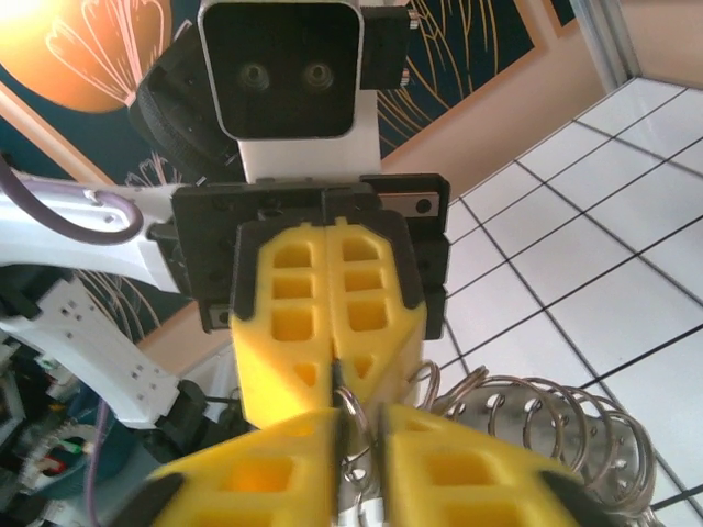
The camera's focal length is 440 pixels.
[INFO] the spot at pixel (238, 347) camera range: 0.108 metres
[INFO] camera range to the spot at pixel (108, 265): 0.294 metres
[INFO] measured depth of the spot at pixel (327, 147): 0.153 metres
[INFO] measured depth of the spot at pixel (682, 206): 0.423 metres
